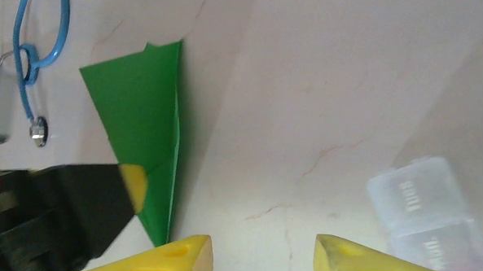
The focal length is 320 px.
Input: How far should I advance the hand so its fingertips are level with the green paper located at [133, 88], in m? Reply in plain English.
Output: Only counting the approach direction, the green paper located at [133, 88] is forward of the fingertip plane by 0.186 m.
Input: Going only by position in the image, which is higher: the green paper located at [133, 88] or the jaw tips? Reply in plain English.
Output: The green paper located at [133, 88] is higher in the image.
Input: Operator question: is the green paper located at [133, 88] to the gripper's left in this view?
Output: Yes.
